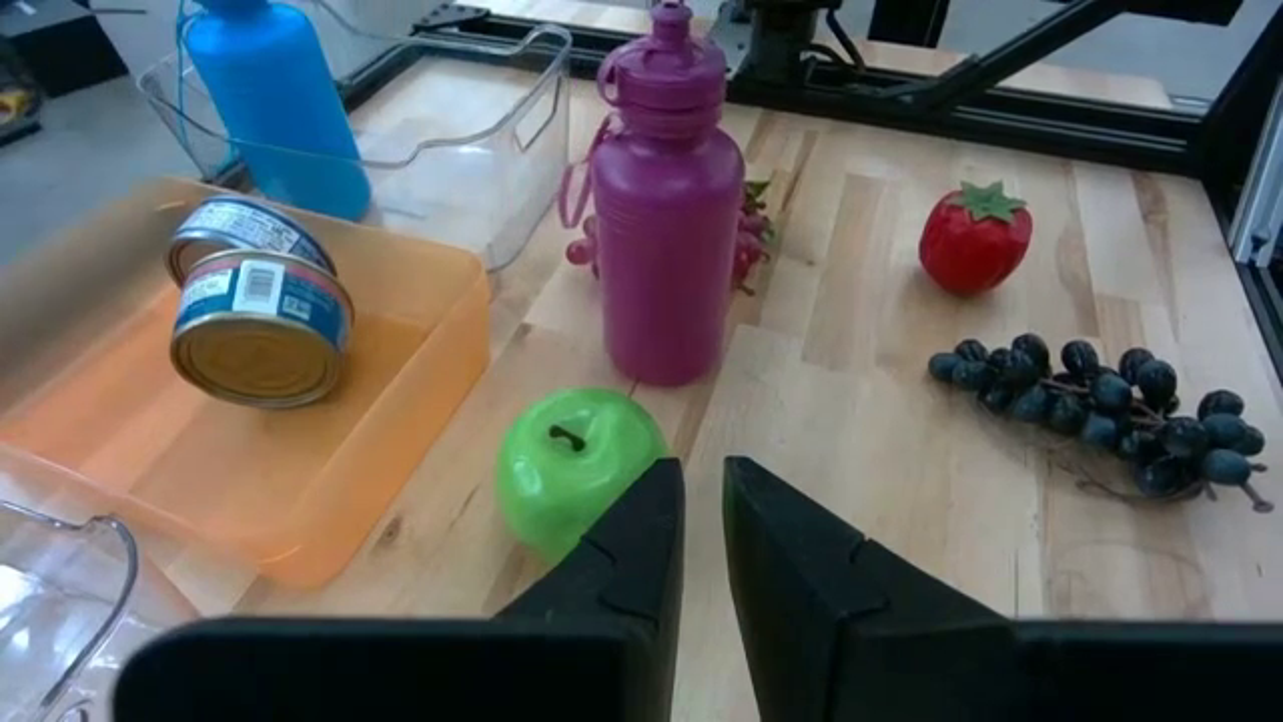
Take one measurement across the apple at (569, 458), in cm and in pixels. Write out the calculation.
Actual size ≈ 7.6 cm
Edge pixels: (505, 523), (630, 398)
Size in the image = √((630 - 505)² + (523 - 398)²) = 177 px
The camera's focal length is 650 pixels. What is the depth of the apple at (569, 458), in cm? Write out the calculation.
Distance = focal length · actual size / size in the image = 650 · 7.6 / 177 = 27.9 cm
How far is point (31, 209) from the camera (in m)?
1.922
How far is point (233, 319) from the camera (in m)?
0.310
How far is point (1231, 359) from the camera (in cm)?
40.3
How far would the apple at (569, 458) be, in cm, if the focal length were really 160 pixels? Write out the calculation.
Distance = focal length · actual size / size in the image = 160 · 7.6 / 177 = 6.9 cm
